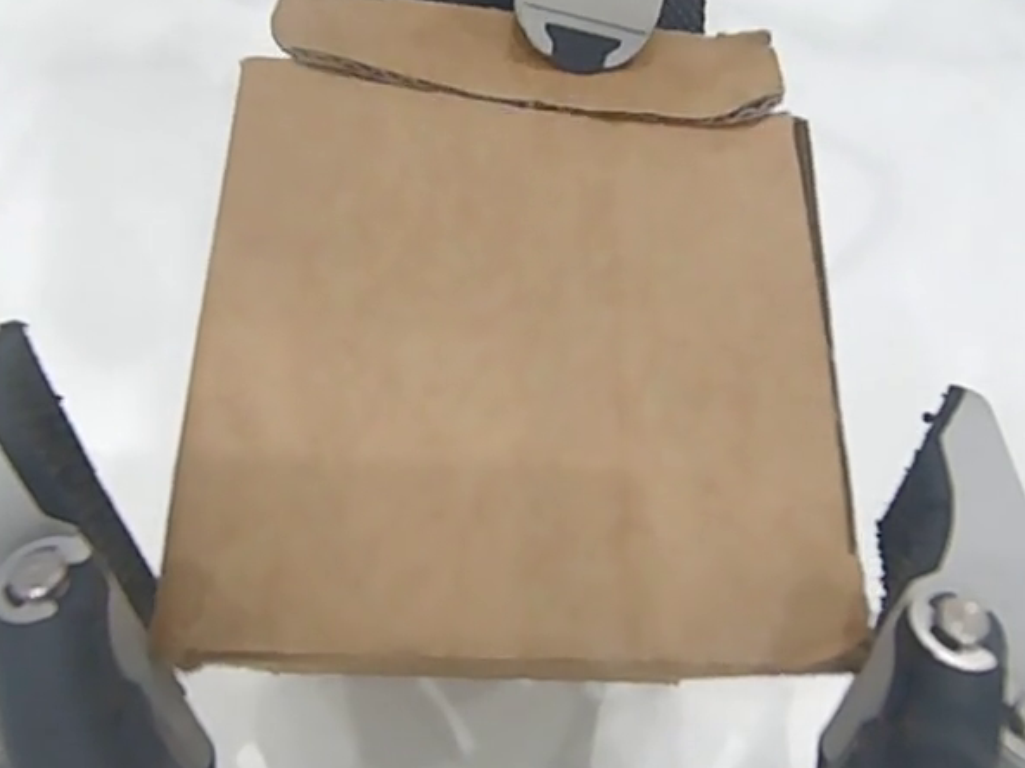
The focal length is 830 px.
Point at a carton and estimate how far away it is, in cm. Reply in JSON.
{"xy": [505, 426], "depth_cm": 9.7}
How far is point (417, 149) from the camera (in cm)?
11.5
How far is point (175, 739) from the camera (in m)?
0.076
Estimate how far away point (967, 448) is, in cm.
10.4
